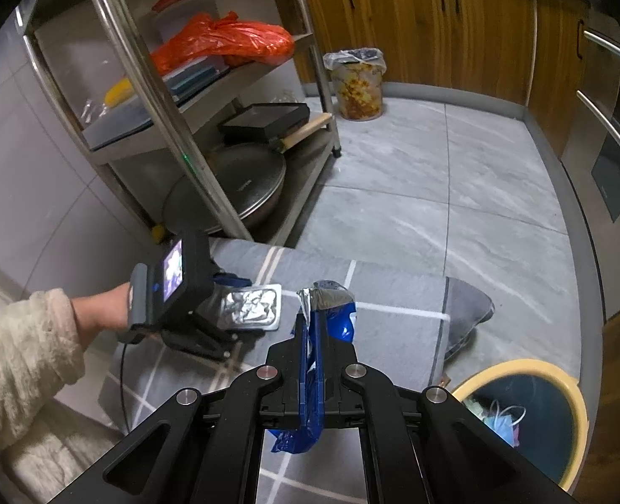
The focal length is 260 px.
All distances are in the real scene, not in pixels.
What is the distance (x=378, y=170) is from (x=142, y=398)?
87.6cm

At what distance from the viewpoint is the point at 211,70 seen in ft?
1.077

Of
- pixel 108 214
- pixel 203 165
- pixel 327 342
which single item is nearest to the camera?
pixel 327 342

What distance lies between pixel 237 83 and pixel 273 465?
1.828 feet

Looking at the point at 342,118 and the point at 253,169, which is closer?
the point at 253,169

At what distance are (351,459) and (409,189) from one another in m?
0.719

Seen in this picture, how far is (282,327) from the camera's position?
33.6cm

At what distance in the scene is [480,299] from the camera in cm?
34.0

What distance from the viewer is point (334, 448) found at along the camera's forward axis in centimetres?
23.1

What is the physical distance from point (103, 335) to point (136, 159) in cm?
51.1

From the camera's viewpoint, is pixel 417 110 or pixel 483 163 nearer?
pixel 483 163

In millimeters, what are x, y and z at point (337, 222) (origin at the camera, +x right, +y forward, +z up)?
(78, 723, 83)

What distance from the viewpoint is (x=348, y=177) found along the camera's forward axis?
82.3 centimetres

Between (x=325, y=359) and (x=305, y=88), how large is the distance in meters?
1.522

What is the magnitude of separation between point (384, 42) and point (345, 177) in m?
0.758

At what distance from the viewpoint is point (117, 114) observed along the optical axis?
0.264 meters

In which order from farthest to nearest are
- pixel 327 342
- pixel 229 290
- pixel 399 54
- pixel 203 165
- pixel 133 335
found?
pixel 399 54 > pixel 229 290 > pixel 203 165 > pixel 133 335 > pixel 327 342

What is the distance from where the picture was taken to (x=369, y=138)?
3.074 feet

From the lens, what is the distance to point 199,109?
302 millimetres

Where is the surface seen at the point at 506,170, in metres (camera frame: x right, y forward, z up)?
(0.706, 0.702, 0.300)

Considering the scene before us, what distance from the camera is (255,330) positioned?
0.340 meters

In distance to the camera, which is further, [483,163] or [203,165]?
[483,163]

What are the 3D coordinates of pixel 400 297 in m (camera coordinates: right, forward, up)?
(0.117, 0.318, -0.059)
